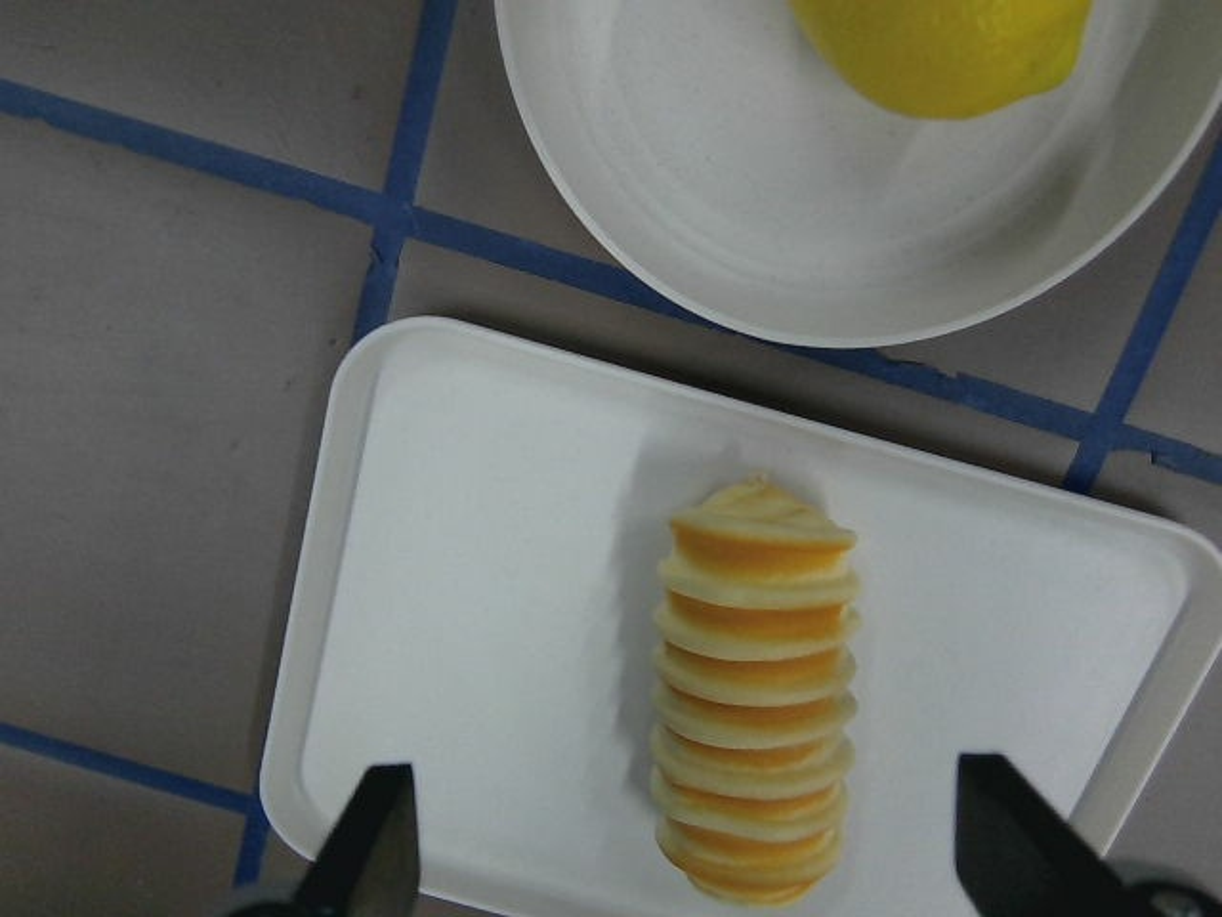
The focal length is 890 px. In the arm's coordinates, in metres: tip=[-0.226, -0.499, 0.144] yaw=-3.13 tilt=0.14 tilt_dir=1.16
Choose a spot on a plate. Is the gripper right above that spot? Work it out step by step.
Plate: pixel (799, 214)
Where the gripper would land: (675, 548)
Offset right in the picture ≈ 0.038 m
Offset up in the picture ≈ 0.101 m
Picture right, in the arm's axes = (cos(yaw), sin(yaw)) = (cos(-3.13), sin(-3.13)) = (-1.000, -0.012)
Picture up, in the arm's axes = (-sin(yaw), cos(yaw)) = (0.012, -1.000)
Move = offset right * picture right + offset up * picture up = 0.038 * (-1.000, -0.012) + 0.101 * (0.012, -1.000) = (-0.037, -0.101) m
New position = tip + move = (-0.226, -0.499) + (-0.037, -0.101) = (-0.263, -0.600) m
Length of the move = sqrt((-0.037)^2 + (-0.101)^2) = 0.108 m
Lined up (within 0.02 m)? 0.108 >= 0.02, so no
